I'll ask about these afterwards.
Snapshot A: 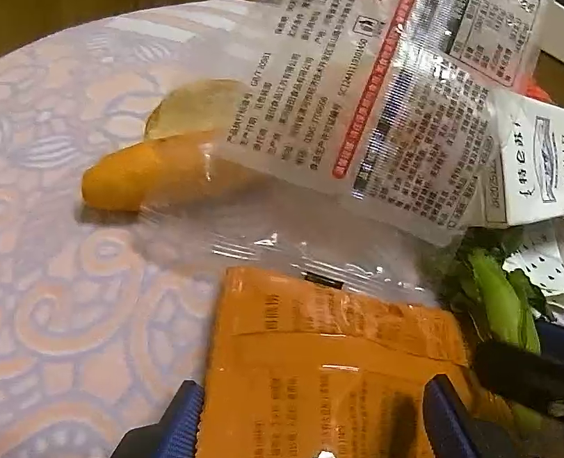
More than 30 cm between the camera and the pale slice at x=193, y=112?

Nope.

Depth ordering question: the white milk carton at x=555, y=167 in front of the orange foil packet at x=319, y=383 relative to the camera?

Nope.

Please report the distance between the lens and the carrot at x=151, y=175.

Approximately 14.8 cm.

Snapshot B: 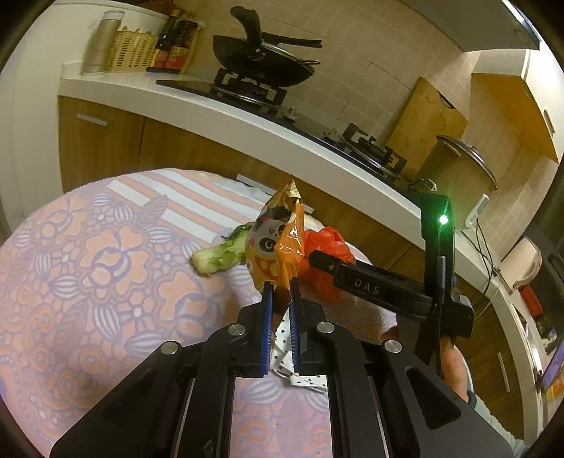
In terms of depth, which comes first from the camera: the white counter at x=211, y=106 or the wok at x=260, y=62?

That would be the white counter.

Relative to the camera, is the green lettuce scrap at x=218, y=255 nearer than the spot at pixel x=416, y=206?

Yep.

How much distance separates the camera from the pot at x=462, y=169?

Close to 44.0 cm.

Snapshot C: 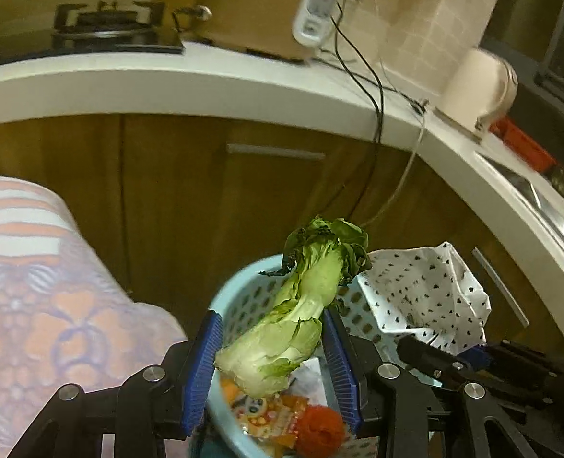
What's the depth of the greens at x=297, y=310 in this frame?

Around 11.3 cm.

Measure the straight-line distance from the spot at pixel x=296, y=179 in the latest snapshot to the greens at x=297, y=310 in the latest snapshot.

About 34.2 cm, straight-line.

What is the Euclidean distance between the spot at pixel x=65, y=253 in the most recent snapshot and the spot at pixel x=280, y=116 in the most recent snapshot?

It's about 27.3 cm.

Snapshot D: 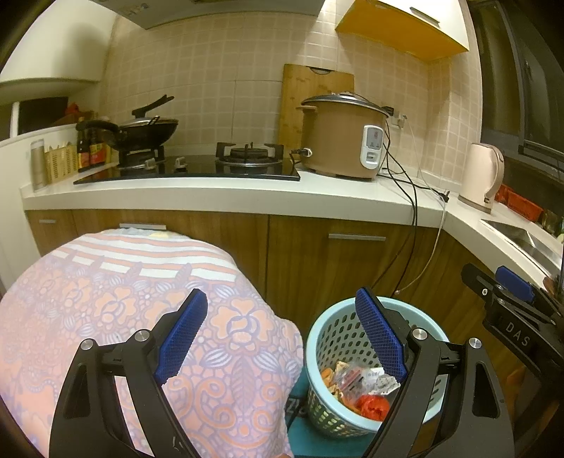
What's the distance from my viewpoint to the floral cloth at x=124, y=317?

22.4 cm.

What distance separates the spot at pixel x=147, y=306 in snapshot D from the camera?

It's roughly 25.2 cm from the lens.

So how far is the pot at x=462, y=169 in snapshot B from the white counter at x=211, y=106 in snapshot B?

Estimated: 64.4 cm.

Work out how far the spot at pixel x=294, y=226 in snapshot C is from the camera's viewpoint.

Looks like 51.4 cm.

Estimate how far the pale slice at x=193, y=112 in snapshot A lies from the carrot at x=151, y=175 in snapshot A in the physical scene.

~3.2 cm

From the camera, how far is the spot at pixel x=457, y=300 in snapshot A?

15.9 cm.

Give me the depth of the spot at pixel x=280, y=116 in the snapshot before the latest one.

Its depth is about 33.7 cm.

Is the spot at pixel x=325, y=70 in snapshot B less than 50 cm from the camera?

Nope.

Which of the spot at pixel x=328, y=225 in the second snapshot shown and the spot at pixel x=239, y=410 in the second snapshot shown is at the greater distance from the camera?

The spot at pixel x=328, y=225 in the second snapshot shown is further.

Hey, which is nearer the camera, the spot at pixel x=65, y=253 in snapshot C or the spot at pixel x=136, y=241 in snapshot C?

The spot at pixel x=65, y=253 in snapshot C is nearer.

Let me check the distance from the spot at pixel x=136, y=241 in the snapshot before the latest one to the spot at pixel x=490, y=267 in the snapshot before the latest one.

Somewhere around 52.6 cm.

